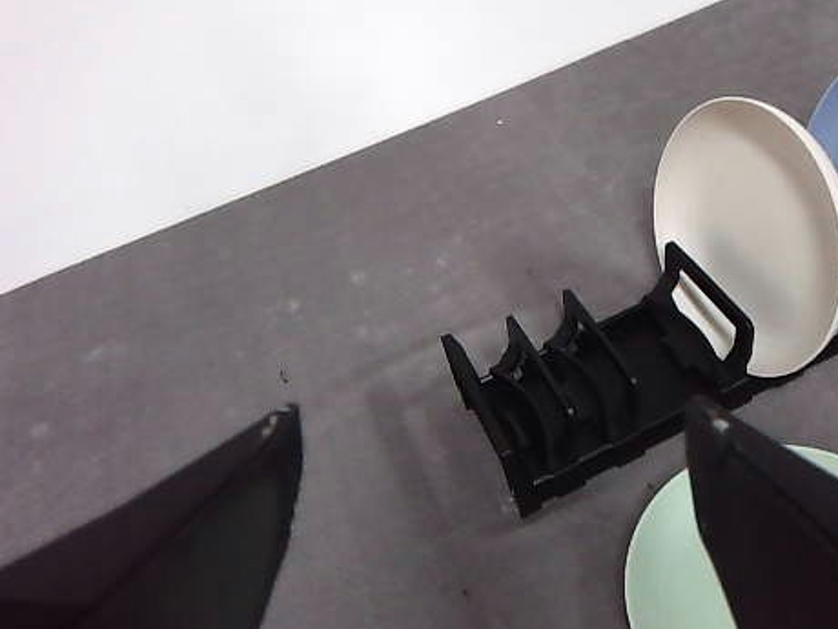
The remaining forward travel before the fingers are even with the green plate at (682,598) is 29.9 centimeters.
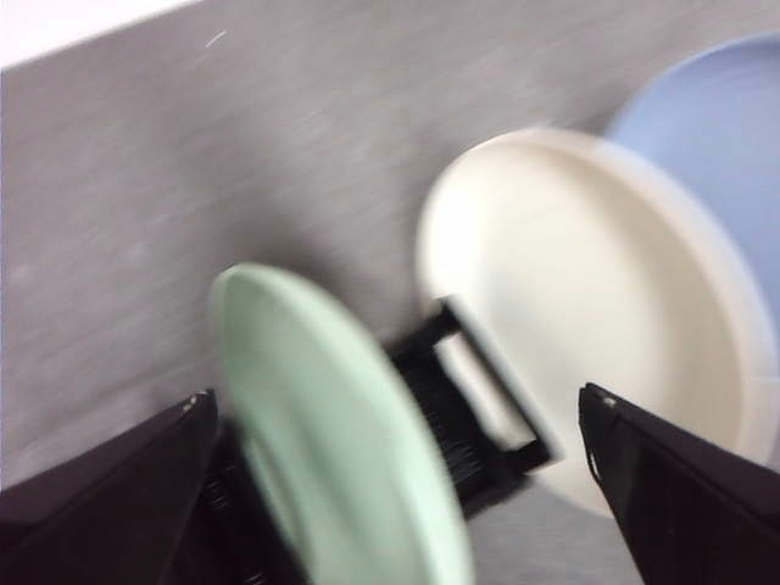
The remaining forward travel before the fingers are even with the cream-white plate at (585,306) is 15.0 centimeters.
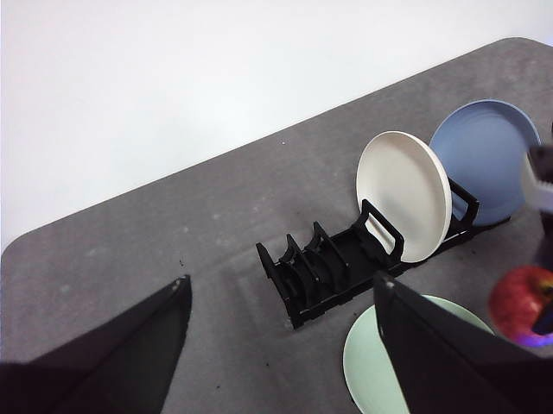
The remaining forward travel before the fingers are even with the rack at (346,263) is 38.3 centimeters.
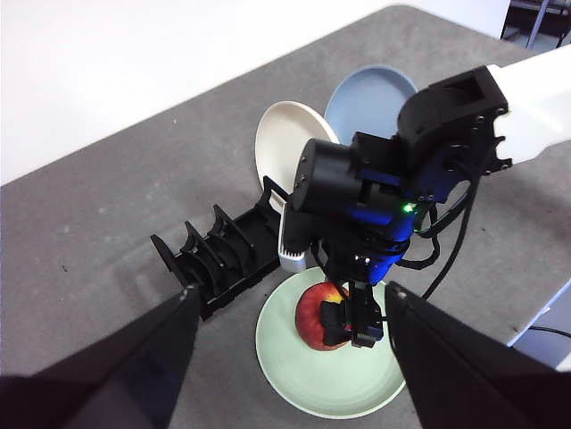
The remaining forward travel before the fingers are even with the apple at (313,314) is 30.9 centimeters.
